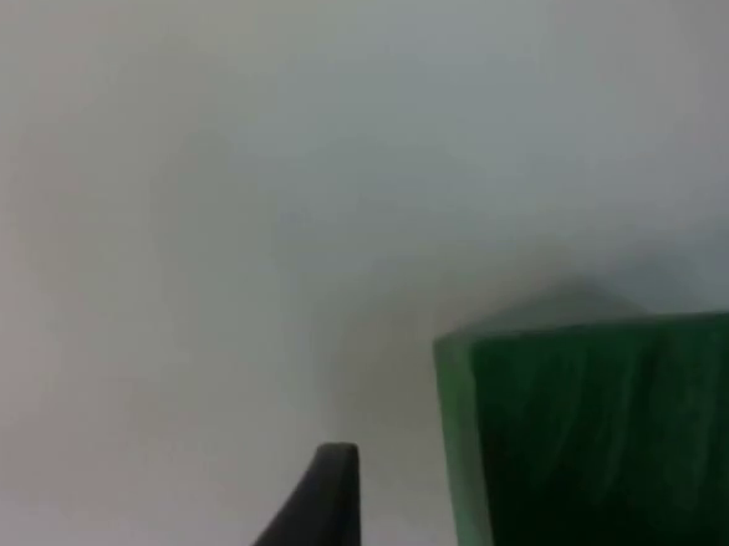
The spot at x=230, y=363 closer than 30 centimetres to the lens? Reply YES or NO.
YES

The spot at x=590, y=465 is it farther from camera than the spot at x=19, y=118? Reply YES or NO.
NO

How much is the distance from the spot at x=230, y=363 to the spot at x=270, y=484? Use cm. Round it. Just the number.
3

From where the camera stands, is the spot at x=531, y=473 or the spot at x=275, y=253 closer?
spot at x=531, y=473

